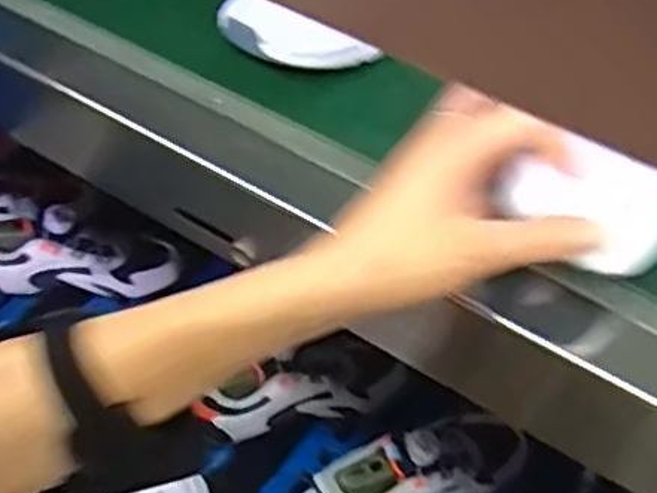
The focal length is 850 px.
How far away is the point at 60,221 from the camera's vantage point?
835 mm

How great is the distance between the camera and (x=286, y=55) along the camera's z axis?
49.5cm

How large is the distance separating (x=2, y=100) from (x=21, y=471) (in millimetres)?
562

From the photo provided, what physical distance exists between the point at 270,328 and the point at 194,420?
0.423 m

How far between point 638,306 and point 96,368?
0.263 metres

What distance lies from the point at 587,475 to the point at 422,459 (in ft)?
0.547

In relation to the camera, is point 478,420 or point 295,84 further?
point 478,420

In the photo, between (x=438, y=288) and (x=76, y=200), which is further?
(x=76, y=200)

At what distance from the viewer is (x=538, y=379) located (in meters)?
0.772

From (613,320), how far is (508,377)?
0.355 meters

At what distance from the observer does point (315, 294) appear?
0.355m

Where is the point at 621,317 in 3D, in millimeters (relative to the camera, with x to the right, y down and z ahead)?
(149, 36, 432)

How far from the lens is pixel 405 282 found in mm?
359

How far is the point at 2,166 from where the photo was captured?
91.8 cm

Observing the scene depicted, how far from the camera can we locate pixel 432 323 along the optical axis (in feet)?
2.584

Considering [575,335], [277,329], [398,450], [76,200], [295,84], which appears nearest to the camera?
[277,329]

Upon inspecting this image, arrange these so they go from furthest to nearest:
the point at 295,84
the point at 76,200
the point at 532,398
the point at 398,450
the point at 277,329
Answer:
the point at 76,200 > the point at 532,398 > the point at 398,450 > the point at 295,84 > the point at 277,329

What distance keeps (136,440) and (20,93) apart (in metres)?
0.359

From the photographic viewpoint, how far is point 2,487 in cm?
36.6

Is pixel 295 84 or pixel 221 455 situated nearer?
pixel 295 84

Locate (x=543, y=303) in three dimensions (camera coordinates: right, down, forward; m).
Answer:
(0.111, 0.029, 0.440)

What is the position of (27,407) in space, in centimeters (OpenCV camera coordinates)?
(-12.8, 6.9, 35.9)

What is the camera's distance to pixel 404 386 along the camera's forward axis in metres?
0.808
